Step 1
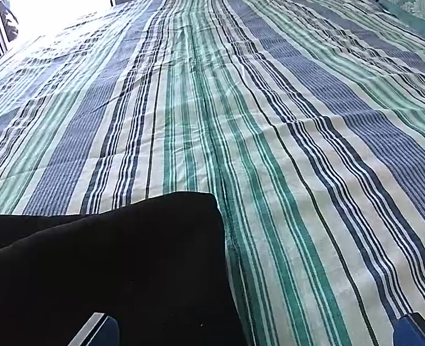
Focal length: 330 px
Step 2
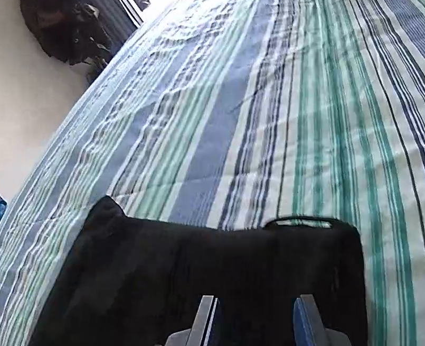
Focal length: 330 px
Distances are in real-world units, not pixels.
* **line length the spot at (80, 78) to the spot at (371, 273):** 2892 mm
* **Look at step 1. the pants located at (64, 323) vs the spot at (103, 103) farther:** the spot at (103, 103)
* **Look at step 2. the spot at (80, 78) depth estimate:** 2628 mm
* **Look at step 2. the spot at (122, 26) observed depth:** 2575 mm
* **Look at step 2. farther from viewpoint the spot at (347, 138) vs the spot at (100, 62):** the spot at (100, 62)
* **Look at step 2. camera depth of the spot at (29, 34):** 2186 mm
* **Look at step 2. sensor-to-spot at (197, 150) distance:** 436 mm
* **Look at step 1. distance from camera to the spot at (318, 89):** 402 mm
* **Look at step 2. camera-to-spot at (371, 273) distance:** 202 mm
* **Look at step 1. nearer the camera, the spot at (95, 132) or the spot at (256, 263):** the spot at (256, 263)
